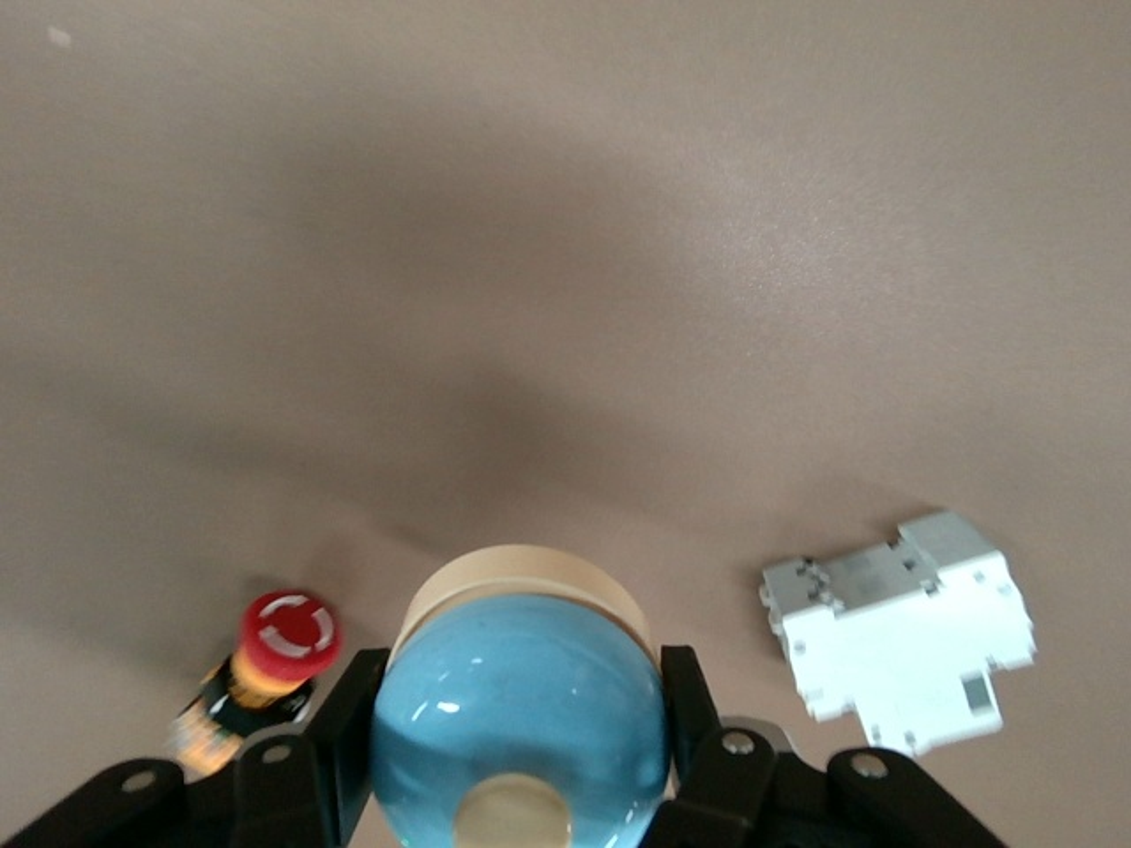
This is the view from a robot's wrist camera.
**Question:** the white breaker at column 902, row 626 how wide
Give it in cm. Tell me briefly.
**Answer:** 7.6 cm wide.

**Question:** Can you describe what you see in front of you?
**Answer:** My black gripper fingers are on either side of a shiny blue rounded object with cream parts, with a red-topped push button on the left and a white circuit breaker on the right, all against a plain brownish surface.

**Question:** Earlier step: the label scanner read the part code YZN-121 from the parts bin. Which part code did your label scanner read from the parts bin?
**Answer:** The scanner read part code YZN-121.

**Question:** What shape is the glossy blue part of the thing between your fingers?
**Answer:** Rounded, like a dome

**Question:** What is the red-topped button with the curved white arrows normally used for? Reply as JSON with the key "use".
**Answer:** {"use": "stopping a machine in an emergency"}

